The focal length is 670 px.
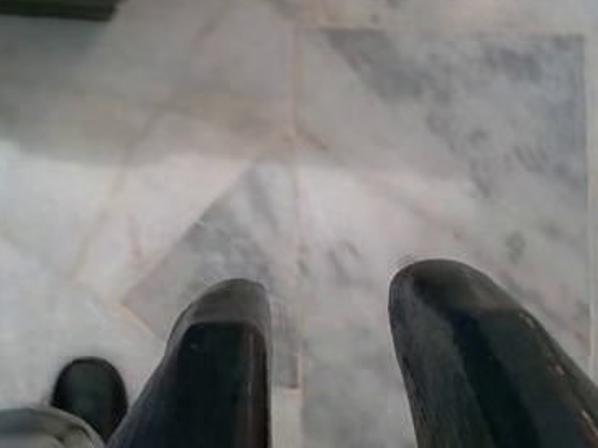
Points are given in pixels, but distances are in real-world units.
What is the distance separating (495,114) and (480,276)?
65.6cm

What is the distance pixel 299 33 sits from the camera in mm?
667

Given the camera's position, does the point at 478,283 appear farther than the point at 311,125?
No

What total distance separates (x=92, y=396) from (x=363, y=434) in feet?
0.88

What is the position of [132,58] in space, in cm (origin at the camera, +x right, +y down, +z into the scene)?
(-15.8, -15.7, 62.6)

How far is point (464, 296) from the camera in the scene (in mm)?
83

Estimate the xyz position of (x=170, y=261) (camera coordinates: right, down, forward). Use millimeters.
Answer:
(-124, 36, 624)

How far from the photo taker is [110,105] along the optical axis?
0.62 m

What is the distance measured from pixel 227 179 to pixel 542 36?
36.4cm

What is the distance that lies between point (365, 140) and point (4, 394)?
0.43 meters

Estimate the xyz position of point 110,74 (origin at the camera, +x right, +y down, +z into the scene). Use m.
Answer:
(-0.178, -0.141, 0.620)

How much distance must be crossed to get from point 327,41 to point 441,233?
223 mm

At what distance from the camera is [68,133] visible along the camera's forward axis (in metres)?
0.61

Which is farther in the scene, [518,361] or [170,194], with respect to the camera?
[170,194]

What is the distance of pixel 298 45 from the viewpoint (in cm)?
66.6

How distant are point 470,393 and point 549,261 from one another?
68.9cm

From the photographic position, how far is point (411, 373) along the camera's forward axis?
92 millimetres

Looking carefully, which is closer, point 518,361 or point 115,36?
point 518,361

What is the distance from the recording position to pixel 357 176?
2.213 ft

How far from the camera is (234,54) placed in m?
0.65

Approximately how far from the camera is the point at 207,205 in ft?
2.09
